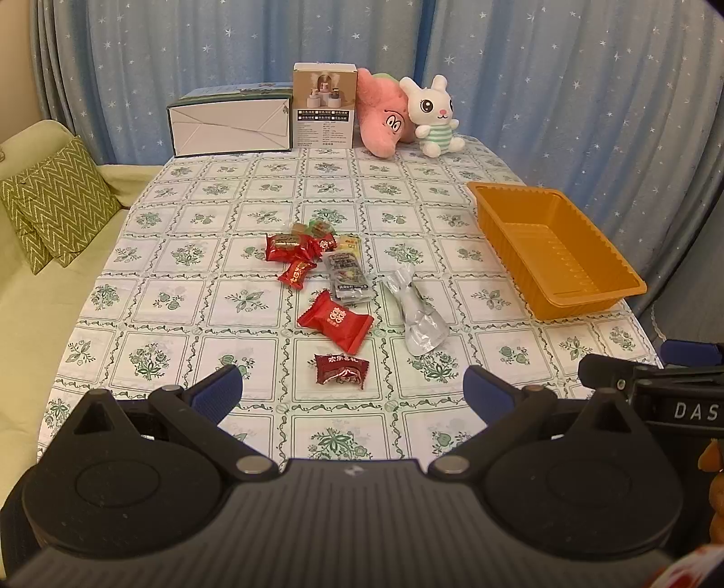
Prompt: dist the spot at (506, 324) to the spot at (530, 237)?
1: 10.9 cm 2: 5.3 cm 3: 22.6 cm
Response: 3

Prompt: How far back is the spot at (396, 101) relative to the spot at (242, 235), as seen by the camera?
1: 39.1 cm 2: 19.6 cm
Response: 2

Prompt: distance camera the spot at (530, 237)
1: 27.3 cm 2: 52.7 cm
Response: 2

